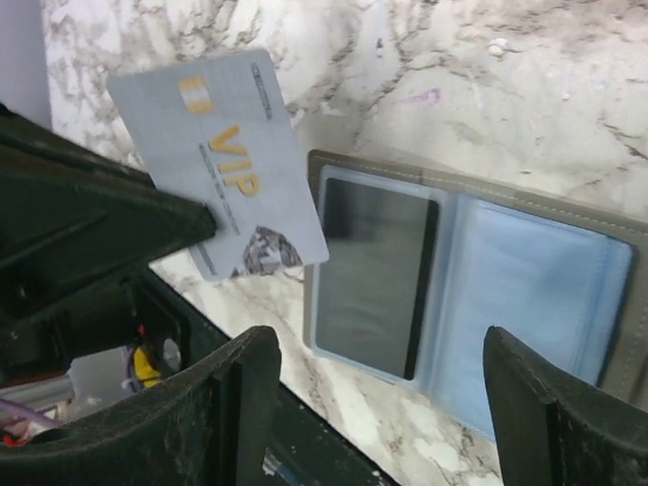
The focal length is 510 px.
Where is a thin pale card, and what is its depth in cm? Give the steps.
Location: (202, 110)
Endpoints: (186, 63), (253, 273)
Apparent span = √((253 − 186)² + (273 − 63)²) = 220 px
Real span ≈ 8.0 cm
Depth = focal length × real span / apparent span = 510 × 8.0 / 220 = 18.5 cm
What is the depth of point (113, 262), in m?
0.189
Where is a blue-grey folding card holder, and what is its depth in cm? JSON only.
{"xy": [465, 256], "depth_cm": 20.1}
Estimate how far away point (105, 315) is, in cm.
44.1
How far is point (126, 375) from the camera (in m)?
0.538
